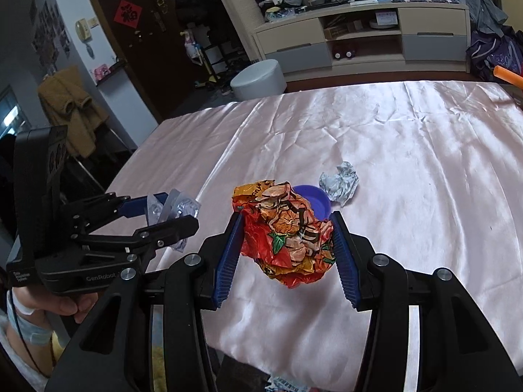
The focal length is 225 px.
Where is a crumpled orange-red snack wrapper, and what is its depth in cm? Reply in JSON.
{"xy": [288, 233], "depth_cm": 11.1}
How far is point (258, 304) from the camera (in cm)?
20.6
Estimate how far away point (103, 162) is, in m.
1.78
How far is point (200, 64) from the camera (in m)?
2.07
